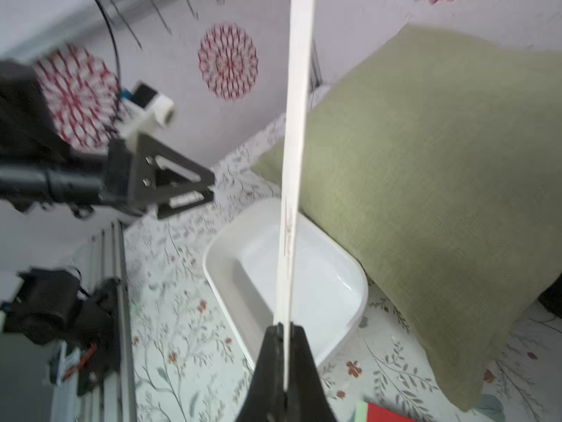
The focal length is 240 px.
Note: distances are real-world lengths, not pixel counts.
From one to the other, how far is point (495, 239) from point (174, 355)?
0.436m

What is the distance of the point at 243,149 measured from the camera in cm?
66.6

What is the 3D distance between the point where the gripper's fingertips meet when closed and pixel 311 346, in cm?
24.5

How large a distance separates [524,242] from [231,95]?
0.689 m

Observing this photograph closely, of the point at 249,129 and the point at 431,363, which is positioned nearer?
the point at 431,363

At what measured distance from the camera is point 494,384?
0.760 feet

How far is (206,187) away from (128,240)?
18.87 inches

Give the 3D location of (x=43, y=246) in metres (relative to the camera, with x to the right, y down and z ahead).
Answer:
(-0.628, 0.087, 0.633)

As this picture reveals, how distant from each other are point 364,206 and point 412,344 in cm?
16.0

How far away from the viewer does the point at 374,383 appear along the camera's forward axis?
0.266m

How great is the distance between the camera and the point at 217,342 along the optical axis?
361mm

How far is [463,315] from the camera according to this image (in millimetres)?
201

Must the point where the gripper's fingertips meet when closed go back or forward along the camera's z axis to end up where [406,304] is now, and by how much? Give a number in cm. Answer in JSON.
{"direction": "forward", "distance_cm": 13.3}

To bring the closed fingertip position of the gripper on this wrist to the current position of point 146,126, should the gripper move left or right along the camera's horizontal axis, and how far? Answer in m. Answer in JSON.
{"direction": "left", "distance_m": 0.151}

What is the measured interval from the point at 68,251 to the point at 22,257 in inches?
3.52

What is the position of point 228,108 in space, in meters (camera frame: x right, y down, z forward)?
(-0.155, -0.284, 0.696)

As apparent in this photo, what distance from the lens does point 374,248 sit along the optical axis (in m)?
0.253

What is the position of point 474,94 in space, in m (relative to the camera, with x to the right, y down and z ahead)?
(0.224, -0.126, 0.267)

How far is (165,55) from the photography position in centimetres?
56.3

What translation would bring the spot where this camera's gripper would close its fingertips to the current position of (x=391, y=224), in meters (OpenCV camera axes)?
(0.114, -0.036, 0.150)

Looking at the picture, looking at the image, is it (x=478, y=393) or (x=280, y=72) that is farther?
(x=280, y=72)

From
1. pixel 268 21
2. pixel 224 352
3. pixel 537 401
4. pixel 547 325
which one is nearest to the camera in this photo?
pixel 537 401

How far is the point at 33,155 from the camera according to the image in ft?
0.725

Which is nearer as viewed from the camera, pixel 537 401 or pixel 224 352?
pixel 537 401

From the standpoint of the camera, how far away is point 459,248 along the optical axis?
211 mm

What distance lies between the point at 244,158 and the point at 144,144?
0.422m

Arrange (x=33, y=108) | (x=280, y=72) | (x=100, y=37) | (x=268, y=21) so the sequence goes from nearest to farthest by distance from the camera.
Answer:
(x=33, y=108), (x=100, y=37), (x=268, y=21), (x=280, y=72)
